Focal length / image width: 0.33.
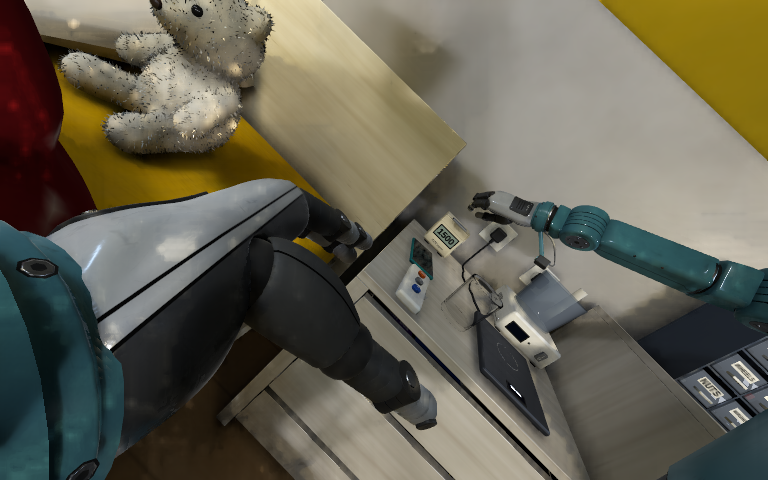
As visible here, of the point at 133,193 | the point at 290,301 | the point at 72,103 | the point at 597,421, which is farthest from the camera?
the point at 597,421

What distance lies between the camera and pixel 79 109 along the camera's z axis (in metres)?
0.425

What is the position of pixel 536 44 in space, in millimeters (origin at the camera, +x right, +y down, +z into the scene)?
(405, -520, 736)

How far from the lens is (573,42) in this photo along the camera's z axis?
0.714 metres

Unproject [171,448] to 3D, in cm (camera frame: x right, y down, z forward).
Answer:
(-43.1, 42.3, 56.2)

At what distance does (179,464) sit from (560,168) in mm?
1146

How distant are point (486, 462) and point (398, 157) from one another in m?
0.686

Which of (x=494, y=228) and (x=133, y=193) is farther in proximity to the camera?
(x=494, y=228)

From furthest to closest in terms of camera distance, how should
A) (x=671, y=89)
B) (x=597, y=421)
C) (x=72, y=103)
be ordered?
1. (x=671, y=89)
2. (x=597, y=421)
3. (x=72, y=103)

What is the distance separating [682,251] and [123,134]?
2.934ft

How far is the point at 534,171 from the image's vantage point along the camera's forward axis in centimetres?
80.7

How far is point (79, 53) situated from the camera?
430 millimetres

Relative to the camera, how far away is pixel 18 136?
12.2cm

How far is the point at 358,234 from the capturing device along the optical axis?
0.620 feet

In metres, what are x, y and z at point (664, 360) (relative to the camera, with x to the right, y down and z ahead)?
(0.724, 0.311, 0.714)

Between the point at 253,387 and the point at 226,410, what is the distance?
0.390 ft

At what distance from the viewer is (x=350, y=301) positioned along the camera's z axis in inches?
3.87

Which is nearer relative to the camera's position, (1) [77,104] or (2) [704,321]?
(1) [77,104]

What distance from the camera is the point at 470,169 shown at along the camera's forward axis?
853 mm

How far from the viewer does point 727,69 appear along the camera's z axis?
61.3cm

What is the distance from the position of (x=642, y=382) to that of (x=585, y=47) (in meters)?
0.800

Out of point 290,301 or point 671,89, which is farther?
point 671,89

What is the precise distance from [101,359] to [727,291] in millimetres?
694
